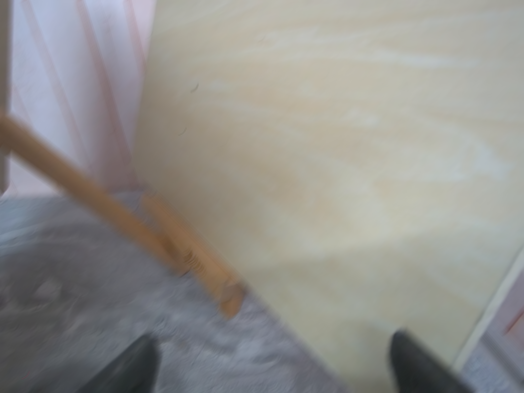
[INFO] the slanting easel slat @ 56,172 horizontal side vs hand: left
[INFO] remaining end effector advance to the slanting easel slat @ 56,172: 11.6 centimetres
